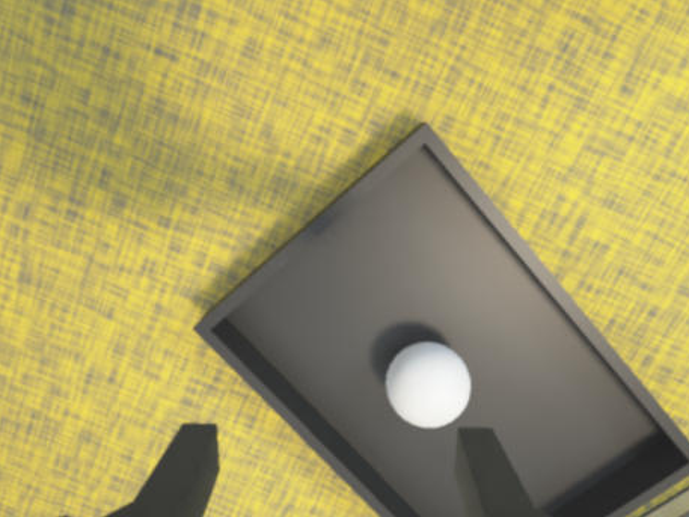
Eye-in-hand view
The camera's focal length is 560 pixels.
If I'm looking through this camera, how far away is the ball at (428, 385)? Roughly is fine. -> ~10 inches
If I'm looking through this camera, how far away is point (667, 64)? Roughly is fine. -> ~11 inches
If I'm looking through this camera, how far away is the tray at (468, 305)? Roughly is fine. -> ~12 inches
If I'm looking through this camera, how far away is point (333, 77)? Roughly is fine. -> ~11 inches
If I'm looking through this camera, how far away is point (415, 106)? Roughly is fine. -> ~11 inches
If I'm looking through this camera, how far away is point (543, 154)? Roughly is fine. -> ~11 inches
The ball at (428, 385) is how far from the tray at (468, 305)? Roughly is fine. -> ~2 inches
